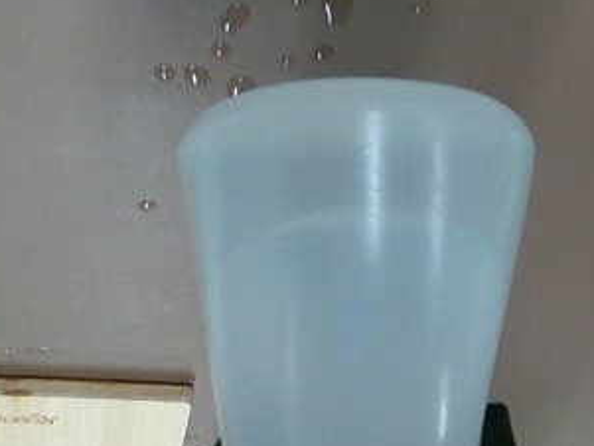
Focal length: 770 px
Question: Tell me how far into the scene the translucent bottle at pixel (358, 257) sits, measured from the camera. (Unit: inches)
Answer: 5.2 in

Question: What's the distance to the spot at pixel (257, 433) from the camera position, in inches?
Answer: 5.3 in

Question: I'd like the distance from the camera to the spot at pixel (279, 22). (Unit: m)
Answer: 0.372 m

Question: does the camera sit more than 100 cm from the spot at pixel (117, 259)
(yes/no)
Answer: no

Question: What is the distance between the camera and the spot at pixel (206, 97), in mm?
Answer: 401 mm

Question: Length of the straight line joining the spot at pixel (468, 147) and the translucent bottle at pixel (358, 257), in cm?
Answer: 2.8 cm

